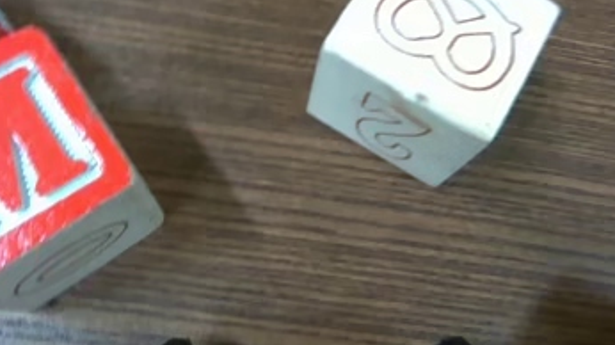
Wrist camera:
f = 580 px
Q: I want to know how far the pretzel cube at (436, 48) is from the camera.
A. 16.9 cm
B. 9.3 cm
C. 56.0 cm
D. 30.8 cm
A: B
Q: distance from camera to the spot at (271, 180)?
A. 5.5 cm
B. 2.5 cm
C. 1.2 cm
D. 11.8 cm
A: D
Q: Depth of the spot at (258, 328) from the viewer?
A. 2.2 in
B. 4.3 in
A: B
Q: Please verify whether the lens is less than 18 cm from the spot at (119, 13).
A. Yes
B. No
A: A
